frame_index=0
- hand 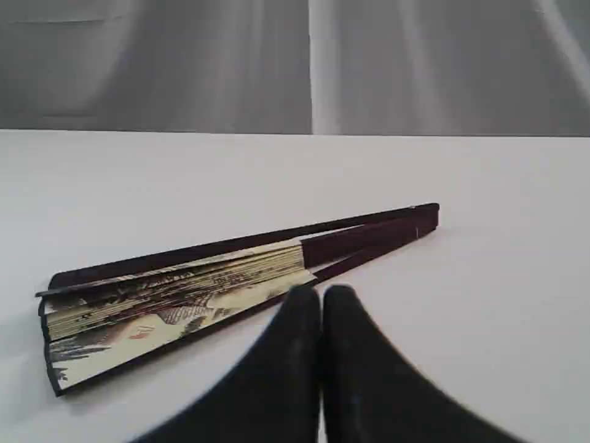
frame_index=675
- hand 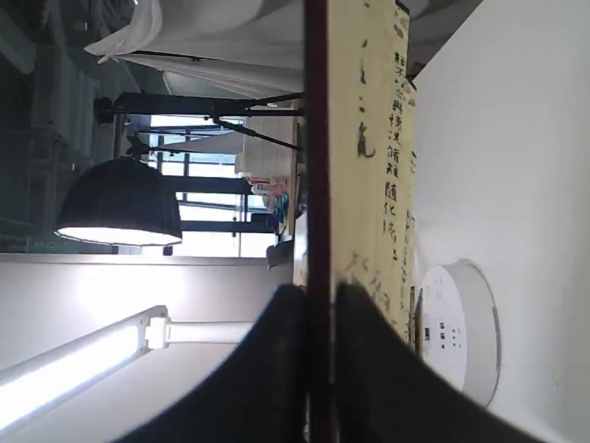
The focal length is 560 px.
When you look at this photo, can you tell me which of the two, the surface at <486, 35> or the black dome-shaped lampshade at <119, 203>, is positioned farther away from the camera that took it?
The black dome-shaped lampshade at <119, 203>.
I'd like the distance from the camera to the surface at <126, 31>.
Approx. 227.6 cm.
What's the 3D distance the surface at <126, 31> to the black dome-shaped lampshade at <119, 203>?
Approx. 140.7 cm.
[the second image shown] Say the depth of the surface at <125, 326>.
Approx. 51.5 cm.
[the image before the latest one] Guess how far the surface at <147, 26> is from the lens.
Approx. 136.7 cm.
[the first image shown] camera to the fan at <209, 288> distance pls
Approx. 44.4 cm.
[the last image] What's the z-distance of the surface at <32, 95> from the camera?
Approx. 494.9 cm.
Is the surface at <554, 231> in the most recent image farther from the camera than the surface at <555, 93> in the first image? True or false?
False.
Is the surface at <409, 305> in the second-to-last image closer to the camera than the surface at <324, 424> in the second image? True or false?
False.
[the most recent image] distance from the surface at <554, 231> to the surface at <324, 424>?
Approx. 37.1 cm.
